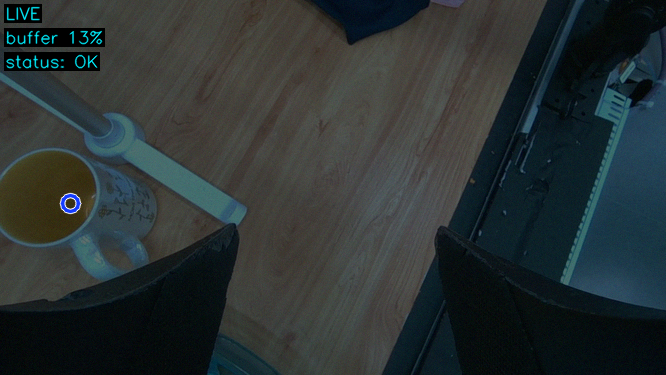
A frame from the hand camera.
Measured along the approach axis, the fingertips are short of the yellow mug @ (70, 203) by 13.3 centimetres.
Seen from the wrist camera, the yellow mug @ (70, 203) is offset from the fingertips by 28.4 centimetres left.
